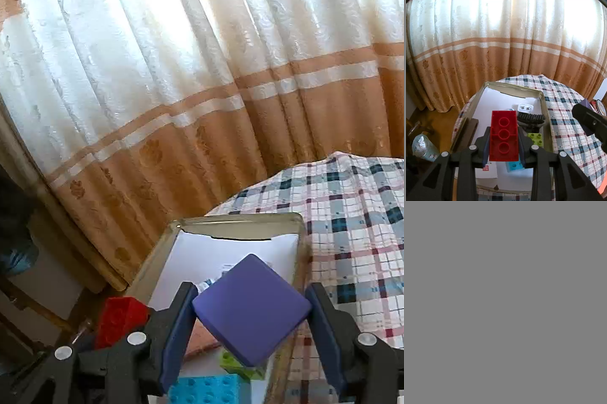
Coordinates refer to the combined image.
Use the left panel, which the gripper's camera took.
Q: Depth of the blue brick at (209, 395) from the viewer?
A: Depth: 162mm.
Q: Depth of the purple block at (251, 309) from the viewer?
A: Depth: 96mm.
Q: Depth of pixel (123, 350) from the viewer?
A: Depth: 70mm.
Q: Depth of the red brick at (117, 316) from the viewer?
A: Depth: 176mm.
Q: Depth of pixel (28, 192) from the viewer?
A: Depth: 972mm.
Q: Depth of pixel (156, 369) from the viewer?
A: Depth: 66mm.
